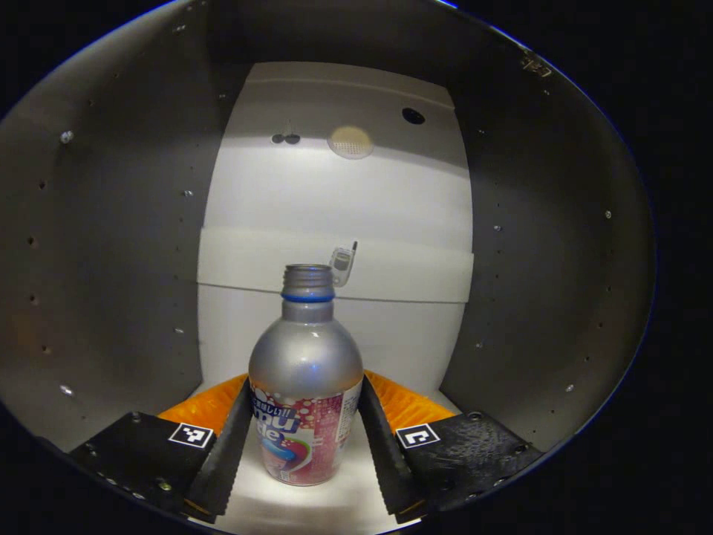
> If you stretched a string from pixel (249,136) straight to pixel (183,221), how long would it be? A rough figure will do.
15 centimetres.
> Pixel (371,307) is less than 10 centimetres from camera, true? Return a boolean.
False
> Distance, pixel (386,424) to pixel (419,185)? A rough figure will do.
27 centimetres.
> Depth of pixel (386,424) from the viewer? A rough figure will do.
8 centimetres.
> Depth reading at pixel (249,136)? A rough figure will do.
23 centimetres.
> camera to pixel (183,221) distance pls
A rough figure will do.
18 centimetres.
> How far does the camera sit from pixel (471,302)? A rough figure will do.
27 centimetres.
